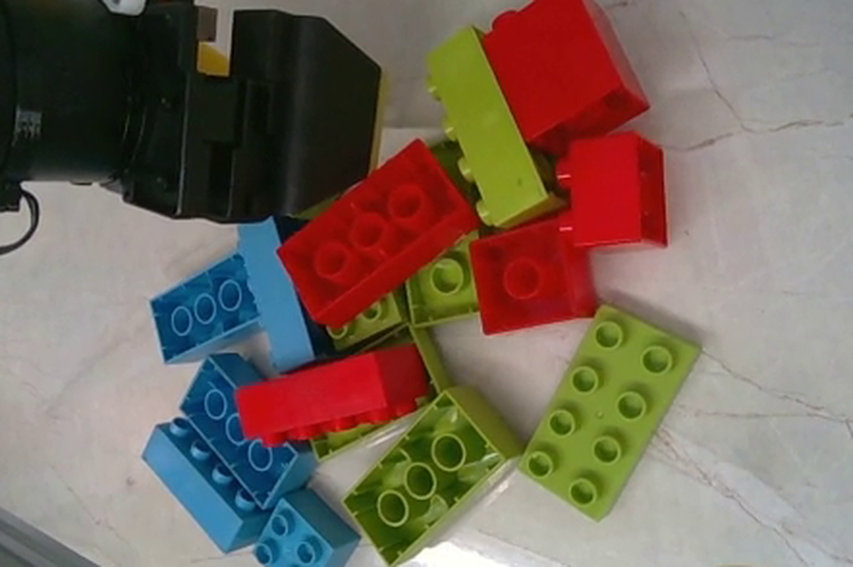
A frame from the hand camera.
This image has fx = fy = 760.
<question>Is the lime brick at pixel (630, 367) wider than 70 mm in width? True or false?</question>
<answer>False</answer>
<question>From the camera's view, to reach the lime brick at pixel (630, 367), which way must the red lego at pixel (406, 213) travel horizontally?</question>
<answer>right</answer>
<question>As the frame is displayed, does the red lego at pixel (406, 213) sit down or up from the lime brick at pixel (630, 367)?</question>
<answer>up</answer>
